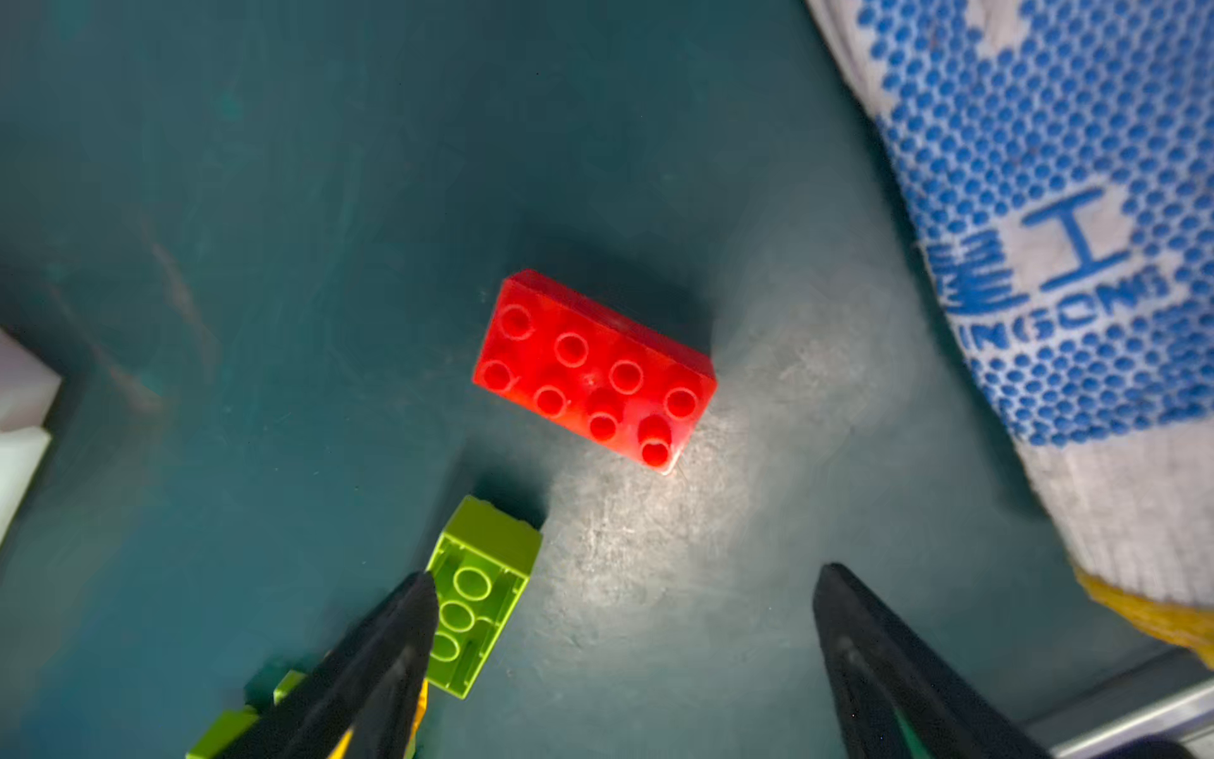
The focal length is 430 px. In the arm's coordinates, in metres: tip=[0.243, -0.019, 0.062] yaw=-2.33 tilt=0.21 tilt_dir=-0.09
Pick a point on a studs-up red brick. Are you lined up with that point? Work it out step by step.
Studs-up red brick: pixel (571, 359)
Where the gripper would land: (625, 455)
Error right in the image ≈ -0.014 m
Error up in the image ≈ 0.039 m
Image right, in the arm's axes = (cos(yaw), sin(yaw)) = (cos(-2.33), sin(-2.33)) = (-0.688, -0.725)
Image up, in the arm's axes = (-sin(yaw), cos(yaw)) = (0.725, -0.688)
Move = error right · image right + error up · image up = -0.014 · (-0.688, -0.725) + 0.039 · (0.725, -0.688) = (0.038, -0.017) m
New position = tip + move = (0.243, -0.019) + (0.038, -0.017) = (0.281, -0.036) m
Length of the move = √(0.038² + (-0.017)²) = 0.042 m
Lined up (within 0.02 m)? 0.042 ≥ 0.02, so no
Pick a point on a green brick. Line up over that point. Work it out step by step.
Green brick: pixel (487, 549)
Where the gripper would land: (625, 455)
Error right in the image ≈ -0.044 m
Error up in the image ≈ -0.024 m
Image right, in the arm's axes = (cos(yaw), sin(yaw)) = (cos(-2.33), sin(-2.33)) = (-0.688, -0.725)
Image up, in the arm's axes = (-sin(yaw), cos(yaw)) = (0.725, -0.688)
Move = error right · image right + error up · image up = -0.044 · (-0.688, -0.725) + (-0.024) · (0.725, -0.688) = (0.013, 0.048) m
New position = tip + move = (0.243, -0.019) + (0.013, 0.048) = (0.256, 0.029) m
Length of the move = √(0.013² + 0.048²) = 0.050 m
Lined up already (within 0.02 m)? 0.050 ≥ 0.02, so no
